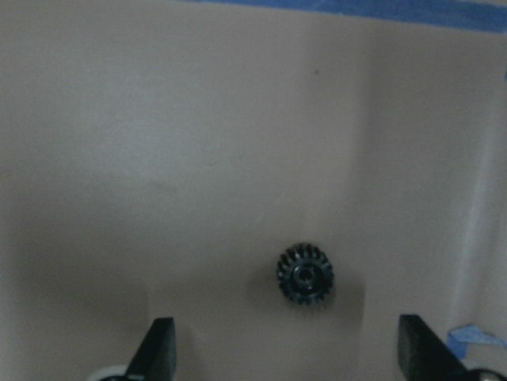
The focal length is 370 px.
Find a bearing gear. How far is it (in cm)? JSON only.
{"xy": [305, 274], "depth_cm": 14.4}
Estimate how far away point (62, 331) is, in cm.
15.2
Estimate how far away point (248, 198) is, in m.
0.144
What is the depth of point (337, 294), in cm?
15.3
